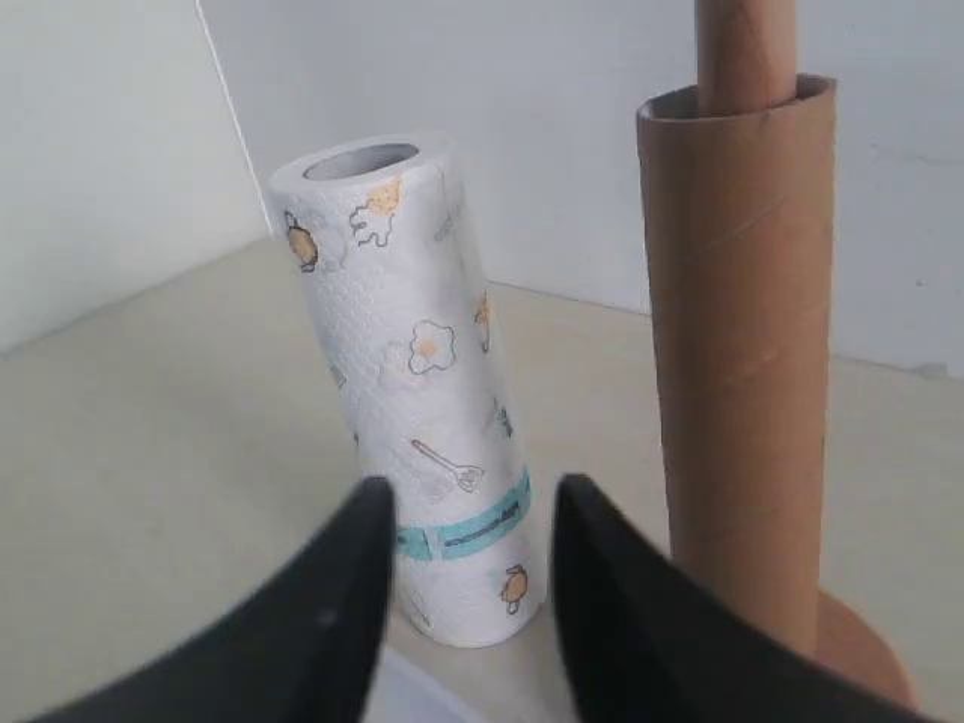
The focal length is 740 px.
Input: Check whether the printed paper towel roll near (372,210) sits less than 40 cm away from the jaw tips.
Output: Yes
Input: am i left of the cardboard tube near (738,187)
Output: Yes
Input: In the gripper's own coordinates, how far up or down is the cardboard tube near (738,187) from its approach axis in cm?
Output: Up by 3.9 cm
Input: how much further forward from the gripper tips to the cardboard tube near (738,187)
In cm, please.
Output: Around 8.9 cm
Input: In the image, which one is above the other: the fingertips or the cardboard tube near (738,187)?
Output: The cardboard tube near (738,187)
